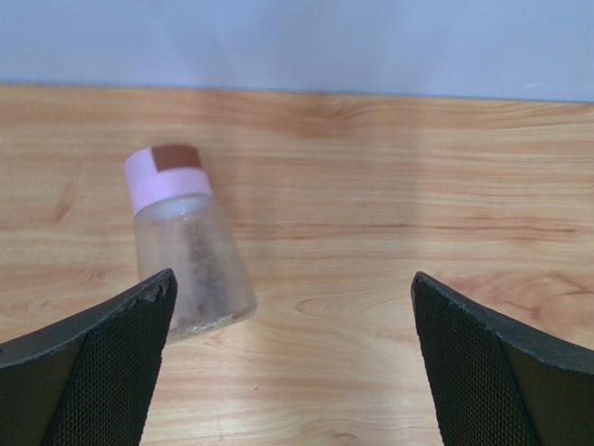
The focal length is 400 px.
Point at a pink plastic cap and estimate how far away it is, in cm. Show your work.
Location: (164, 172)
Edge pixels: (128, 184), (200, 165)
Apparent size = √((200 − 128)² + (184 − 165)²) = 74 px
True size ≈ 4.2 cm
Distance = focal length × true size / apparent size = 400 × 4.2 / 74 = 22.7 cm
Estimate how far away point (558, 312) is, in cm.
28.2
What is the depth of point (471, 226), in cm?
28.3
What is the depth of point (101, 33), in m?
0.214
